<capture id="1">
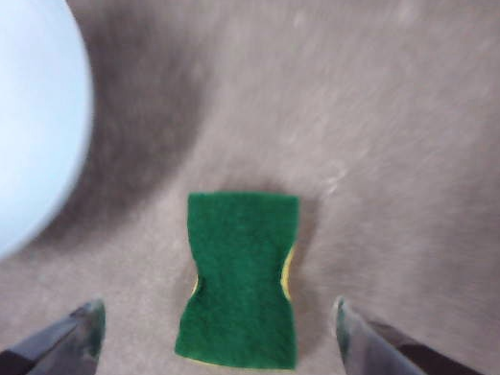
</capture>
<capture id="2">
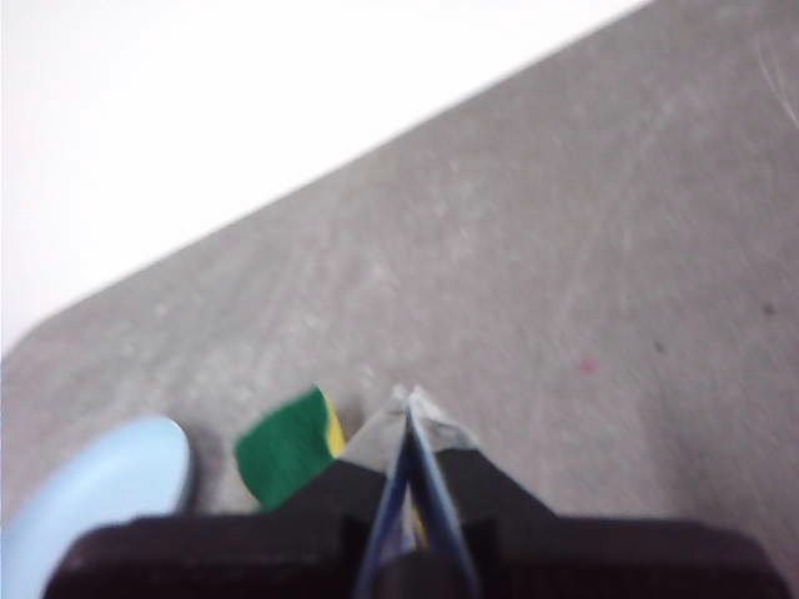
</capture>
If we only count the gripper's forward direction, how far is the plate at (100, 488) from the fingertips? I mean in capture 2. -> 25.7 cm
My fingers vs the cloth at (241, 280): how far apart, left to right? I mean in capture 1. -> right by 1.2 cm
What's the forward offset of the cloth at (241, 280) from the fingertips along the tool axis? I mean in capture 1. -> 10.3 cm
